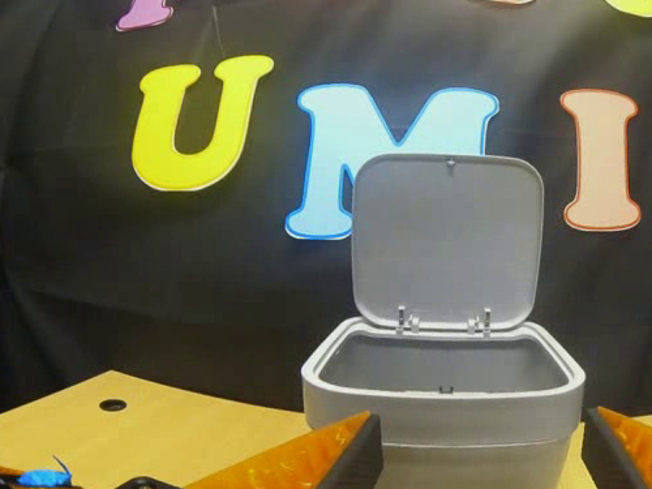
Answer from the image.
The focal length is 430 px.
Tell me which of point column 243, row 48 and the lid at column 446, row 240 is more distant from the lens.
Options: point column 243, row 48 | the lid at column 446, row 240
point column 243, row 48

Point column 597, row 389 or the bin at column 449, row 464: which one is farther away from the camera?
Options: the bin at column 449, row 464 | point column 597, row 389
point column 597, row 389

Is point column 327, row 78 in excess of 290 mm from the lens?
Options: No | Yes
Yes

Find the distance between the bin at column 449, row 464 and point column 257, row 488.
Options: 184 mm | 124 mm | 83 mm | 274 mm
184 mm

